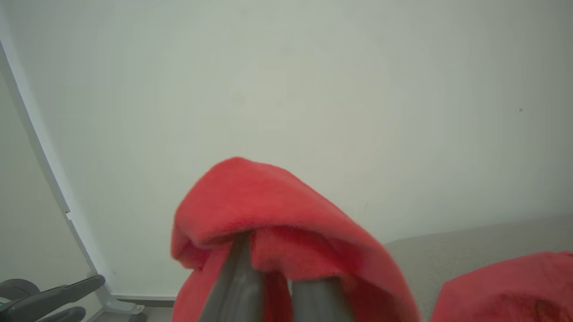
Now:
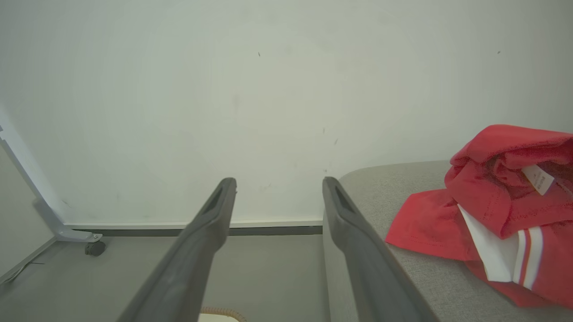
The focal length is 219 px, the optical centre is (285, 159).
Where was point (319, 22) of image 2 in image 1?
[334, 106]
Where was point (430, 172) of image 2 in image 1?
[469, 248]
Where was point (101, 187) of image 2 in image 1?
[146, 259]
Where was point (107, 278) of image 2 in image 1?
out of view
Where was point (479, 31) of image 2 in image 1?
[493, 94]
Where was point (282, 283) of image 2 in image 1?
out of view
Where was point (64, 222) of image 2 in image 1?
[112, 292]
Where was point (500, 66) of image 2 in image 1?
[526, 123]
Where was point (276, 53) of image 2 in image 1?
[298, 135]
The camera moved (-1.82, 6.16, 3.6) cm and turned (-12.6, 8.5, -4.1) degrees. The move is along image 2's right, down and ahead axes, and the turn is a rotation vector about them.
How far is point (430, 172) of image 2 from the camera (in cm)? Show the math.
Same point in image 1: (469, 248)
Lens distortion: too large to triangulate
Depth by eye ≈ 40.5 cm
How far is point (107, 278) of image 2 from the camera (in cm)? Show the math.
Same point in image 1: out of view, so can't triangulate
Depth by eye ≈ 69.1 cm
